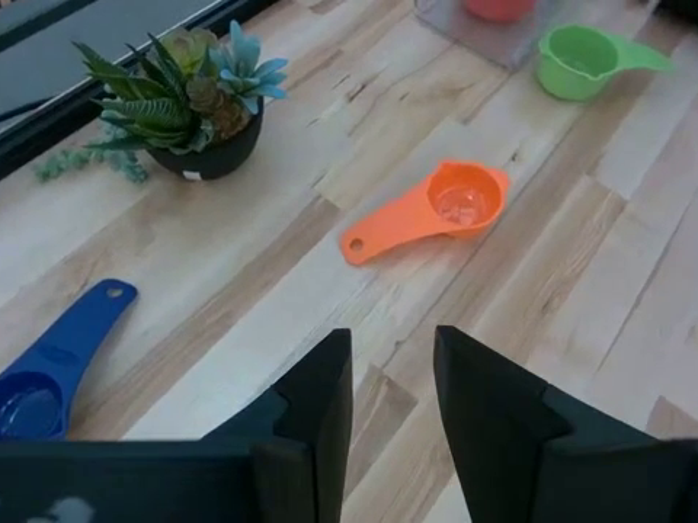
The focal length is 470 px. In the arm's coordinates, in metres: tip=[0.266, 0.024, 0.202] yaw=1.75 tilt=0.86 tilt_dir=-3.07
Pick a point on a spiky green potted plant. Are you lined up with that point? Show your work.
Spiky green potted plant: at (185, 106)
Spot straight below the gripper: (327, 459)
Error right in the picture ≈ -0.102 m
Error up in the picture ≈ 0.200 m
Picture right, in the arm's axes = (cos(yaw), sin(yaw)) = (cos(1.75), sin(1.75)) = (-0.178, 0.984)
Picture up, in the arm's axes = (-sin(yaw), cos(yaw)) = (-0.984, -0.178)
Move = error right × picture right + error up × picture up = -0.102 × (-0.178, 0.984) + 0.200 × (-0.984, -0.178) = (-0.179, -0.136) m
Goal = tip + move = (0.266, 0.024) + (-0.179, -0.136) = (0.087, -0.112) m
Length of the move = √((-0.179)² + (-0.136)²) = 0.225 m
Lined up (within 0.02 m)? 0.225 ≥ 0.02, so no
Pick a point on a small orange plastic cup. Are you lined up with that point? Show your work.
Small orange plastic cup: at (452, 205)
Spot straight below the gripper: (327, 459)
Error right in the picture ≈ 0.098 m
Error up in the picture ≈ 0.194 m
Picture right, in the arm's axes = (cos(yaw), sin(yaw)) = (cos(1.75), sin(1.75)) = (-0.178, 0.984)
Picture up, in the arm's axes = (-sin(yaw), cos(yaw)) = (-0.984, -0.178)
Move = error right × picture right + error up × picture up = 0.098 × (-0.178, 0.984) + 0.194 × (-0.984, -0.178) = (-0.208, 0.062) m
Goal = tip + move = (0.266, 0.024) + (-0.208, 0.062) = (0.058, 0.086) m
Length of the move = √((-0.208)² + 0.062²) = 0.217 m
Lined up (within 0.02 m)? 0.217 ≥ 0.02, so no
